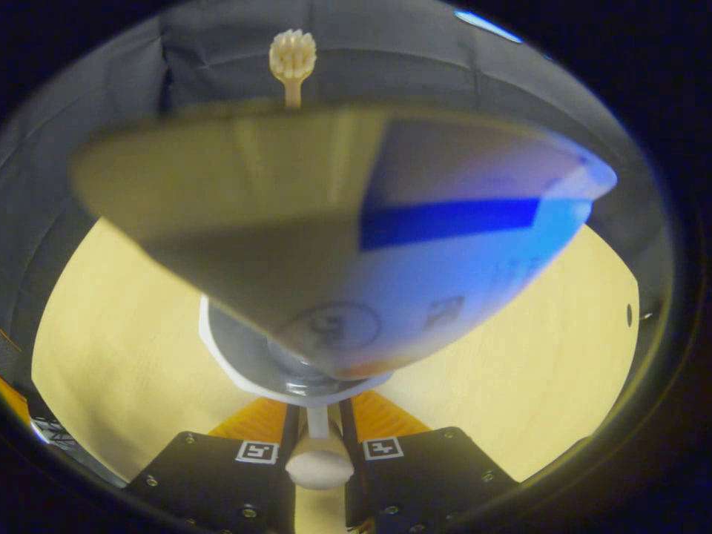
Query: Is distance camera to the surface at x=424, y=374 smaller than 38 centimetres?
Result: yes
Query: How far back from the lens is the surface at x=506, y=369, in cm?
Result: Roughly 16.6 centimetres.
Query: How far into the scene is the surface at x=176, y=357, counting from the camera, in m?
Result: 0.143 metres, roughly.
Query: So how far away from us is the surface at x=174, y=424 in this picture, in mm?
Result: The depth is 110 millimetres.
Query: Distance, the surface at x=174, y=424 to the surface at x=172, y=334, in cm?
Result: It's about 9.5 centimetres.
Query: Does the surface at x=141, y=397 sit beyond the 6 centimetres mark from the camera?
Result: yes
